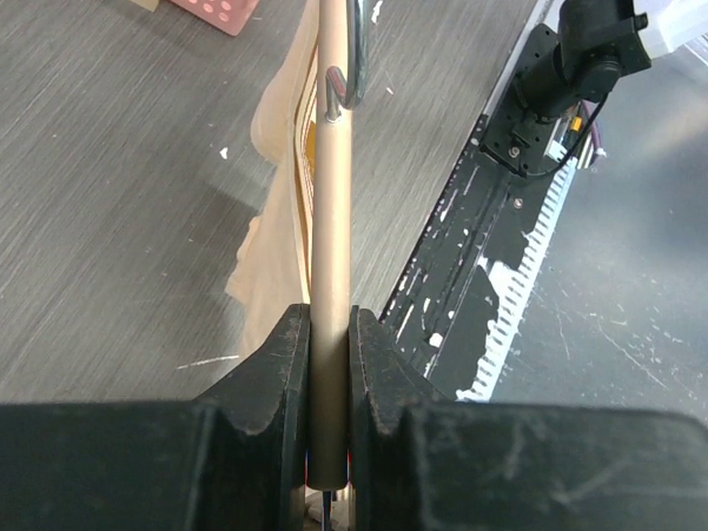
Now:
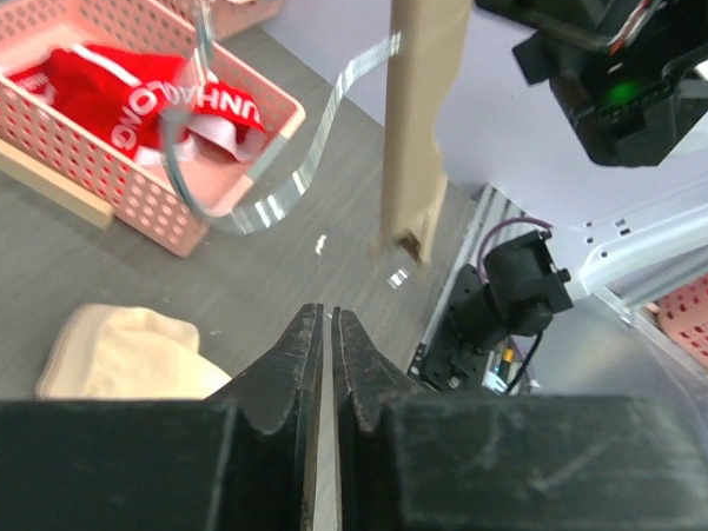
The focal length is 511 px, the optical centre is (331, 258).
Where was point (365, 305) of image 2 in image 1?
[424, 77]
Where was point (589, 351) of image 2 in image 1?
[669, 116]
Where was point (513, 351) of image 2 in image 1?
[581, 119]
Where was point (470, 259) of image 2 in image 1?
[545, 18]
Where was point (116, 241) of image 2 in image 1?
[167, 24]
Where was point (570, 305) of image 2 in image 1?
[648, 60]
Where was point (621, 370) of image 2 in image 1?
[702, 135]
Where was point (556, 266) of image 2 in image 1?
[635, 11]
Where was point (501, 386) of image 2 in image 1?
[563, 154]
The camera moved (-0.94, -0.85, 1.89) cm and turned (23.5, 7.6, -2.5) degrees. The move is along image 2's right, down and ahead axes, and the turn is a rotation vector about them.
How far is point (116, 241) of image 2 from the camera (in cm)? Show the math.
In image 1: (167, 24)
Lens distortion: small
Without the rotation = (167, 24) rotated by (-23.5, -7.6, 2.5) degrees = (114, 235)
Shift in y = 235 - 241 = -6 px, too small to triangulate
Depth ≈ 45.4 cm
